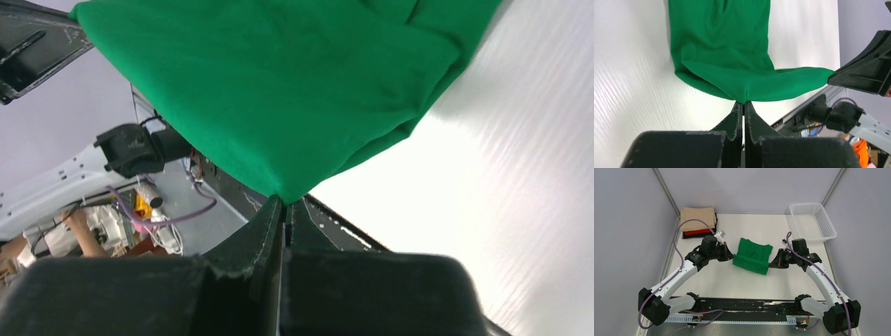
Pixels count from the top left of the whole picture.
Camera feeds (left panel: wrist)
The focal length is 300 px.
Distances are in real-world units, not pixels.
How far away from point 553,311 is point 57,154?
3.018 ft

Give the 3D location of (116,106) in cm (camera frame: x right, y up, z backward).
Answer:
(-45.4, 15.3, -76.6)

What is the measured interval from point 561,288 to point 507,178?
3.44 inches

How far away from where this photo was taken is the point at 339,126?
170 millimetres

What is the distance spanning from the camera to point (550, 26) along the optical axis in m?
0.18

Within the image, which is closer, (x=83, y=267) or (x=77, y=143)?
(x=83, y=267)

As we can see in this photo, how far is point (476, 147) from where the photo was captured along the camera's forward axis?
22.6 centimetres

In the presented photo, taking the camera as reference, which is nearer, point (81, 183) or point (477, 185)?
point (477, 185)

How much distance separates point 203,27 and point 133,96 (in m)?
0.68

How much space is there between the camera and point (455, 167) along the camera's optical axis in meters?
0.24

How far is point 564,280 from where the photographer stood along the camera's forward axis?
0.21m

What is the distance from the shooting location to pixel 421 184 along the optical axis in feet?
0.88

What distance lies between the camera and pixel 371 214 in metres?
0.32

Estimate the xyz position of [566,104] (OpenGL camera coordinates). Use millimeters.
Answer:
(167, 38, -182)

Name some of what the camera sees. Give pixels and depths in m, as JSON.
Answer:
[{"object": "cloth", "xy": [280, 84], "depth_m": 0.190}]

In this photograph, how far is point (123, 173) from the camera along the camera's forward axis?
1.595 feet

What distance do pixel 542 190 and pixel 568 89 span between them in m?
0.07

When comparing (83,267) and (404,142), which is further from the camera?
(404,142)
